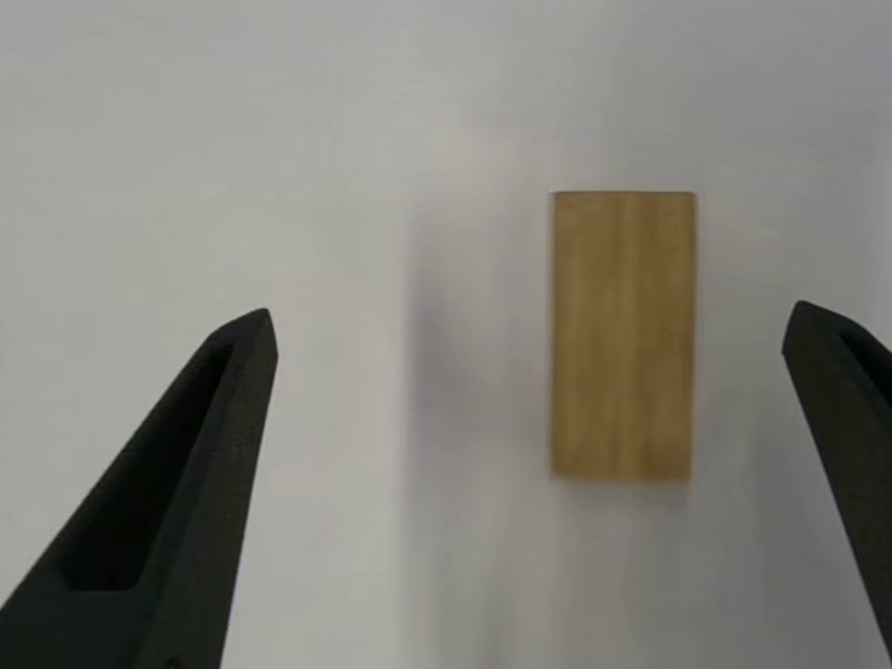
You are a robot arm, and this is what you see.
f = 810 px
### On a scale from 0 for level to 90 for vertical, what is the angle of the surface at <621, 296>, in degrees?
3

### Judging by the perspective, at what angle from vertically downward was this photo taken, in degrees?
8

